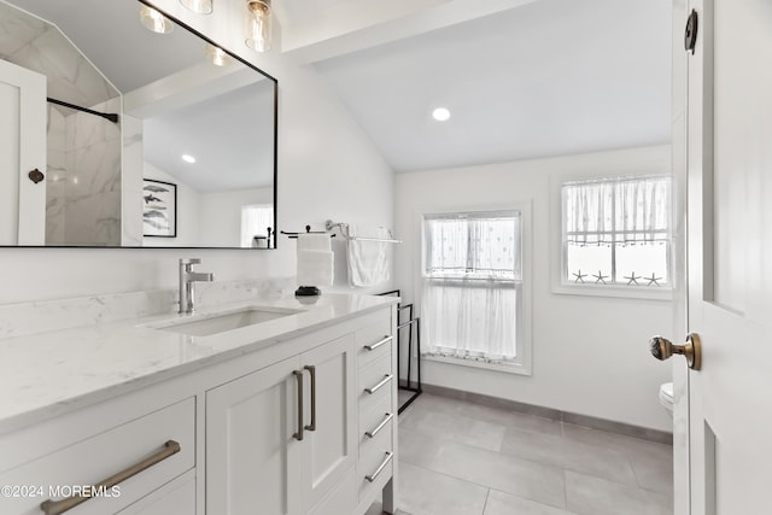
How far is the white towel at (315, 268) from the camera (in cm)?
175.1
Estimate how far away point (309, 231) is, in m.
1.89
